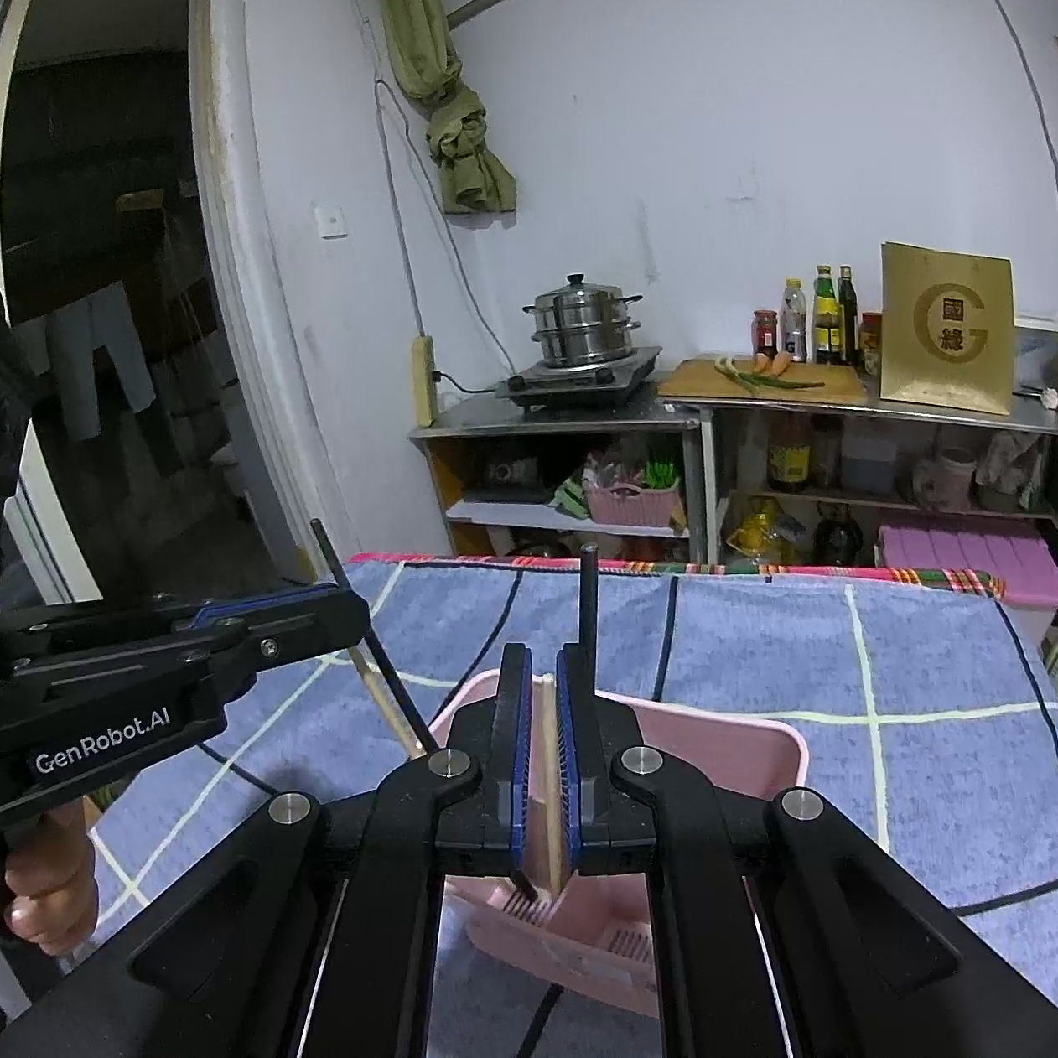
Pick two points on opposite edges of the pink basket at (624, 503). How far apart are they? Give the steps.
Actual size ≈ 21.7 cm
Edge pixels: (588, 505), (678, 505)
Apparent size = 678 - 588 = 90 px
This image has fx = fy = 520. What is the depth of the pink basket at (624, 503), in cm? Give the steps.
Distance from the camera = focal length × actual size / apparent size = 520 × 21.7 / 90 = 125.4 cm
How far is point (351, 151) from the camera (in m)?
0.97
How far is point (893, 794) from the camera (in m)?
0.24
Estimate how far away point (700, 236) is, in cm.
119.9
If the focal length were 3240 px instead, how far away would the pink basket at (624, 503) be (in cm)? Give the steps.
Distance from the camera = focal length × actual size / apparent size = 3240 × 21.7 / 90 = 781.2 cm
